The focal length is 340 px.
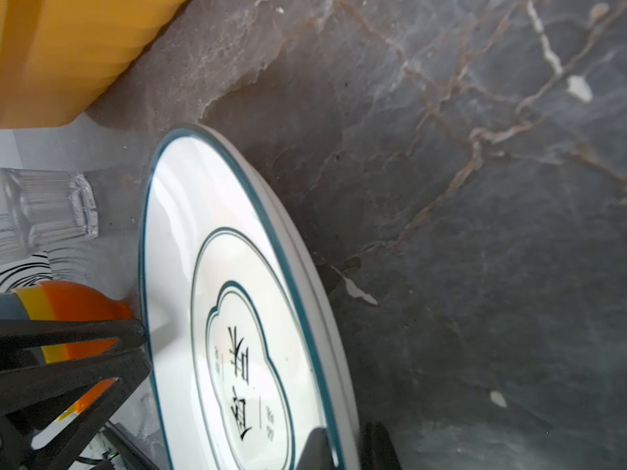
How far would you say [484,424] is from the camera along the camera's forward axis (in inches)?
3.78

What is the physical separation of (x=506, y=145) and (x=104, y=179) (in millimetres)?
336

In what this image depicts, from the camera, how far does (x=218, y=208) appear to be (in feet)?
0.507

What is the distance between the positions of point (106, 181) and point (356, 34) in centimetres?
28.6

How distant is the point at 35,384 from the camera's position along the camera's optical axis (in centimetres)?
16.0

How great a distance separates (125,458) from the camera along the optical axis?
43.1cm

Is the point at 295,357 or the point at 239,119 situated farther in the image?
the point at 239,119

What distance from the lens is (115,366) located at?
18.2 centimetres

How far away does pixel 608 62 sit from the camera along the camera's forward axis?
0.212 feet

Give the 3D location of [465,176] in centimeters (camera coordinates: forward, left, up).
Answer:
(8.9, -4.2, 1.5)

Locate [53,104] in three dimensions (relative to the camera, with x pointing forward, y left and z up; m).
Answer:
(0.249, 0.173, 0.081)

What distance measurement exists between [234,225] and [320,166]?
47 mm

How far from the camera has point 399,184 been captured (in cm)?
10.4

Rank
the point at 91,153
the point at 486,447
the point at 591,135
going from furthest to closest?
the point at 91,153, the point at 486,447, the point at 591,135

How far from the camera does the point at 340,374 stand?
7.2 cm

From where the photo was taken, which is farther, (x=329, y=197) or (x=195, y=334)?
(x=195, y=334)

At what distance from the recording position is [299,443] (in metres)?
0.127

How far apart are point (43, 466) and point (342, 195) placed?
185mm

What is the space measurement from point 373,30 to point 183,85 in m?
0.123

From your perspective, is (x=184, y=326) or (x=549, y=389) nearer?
(x=549, y=389)

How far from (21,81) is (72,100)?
2.38 inches

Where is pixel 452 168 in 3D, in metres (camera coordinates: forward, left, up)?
(0.092, -0.039, 0.017)

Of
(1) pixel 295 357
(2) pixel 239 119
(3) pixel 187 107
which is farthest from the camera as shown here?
(3) pixel 187 107
